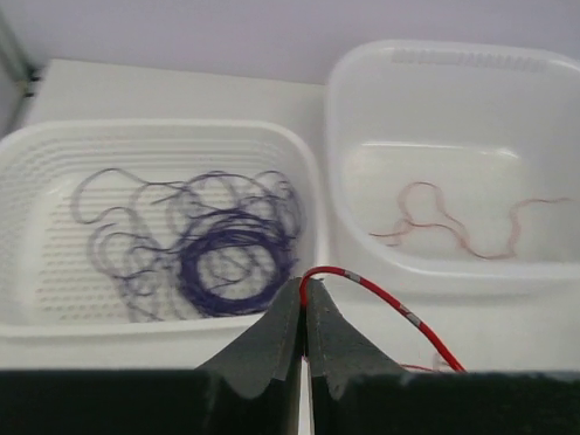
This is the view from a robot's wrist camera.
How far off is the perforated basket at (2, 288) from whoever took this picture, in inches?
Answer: 19.1 in
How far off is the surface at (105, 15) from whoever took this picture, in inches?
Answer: 23.8 in
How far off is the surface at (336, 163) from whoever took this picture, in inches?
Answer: 17.7 in
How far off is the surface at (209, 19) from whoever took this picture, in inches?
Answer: 23.6 in
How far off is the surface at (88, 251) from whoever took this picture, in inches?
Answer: 21.1 in
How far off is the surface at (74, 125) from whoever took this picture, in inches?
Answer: 20.4 in
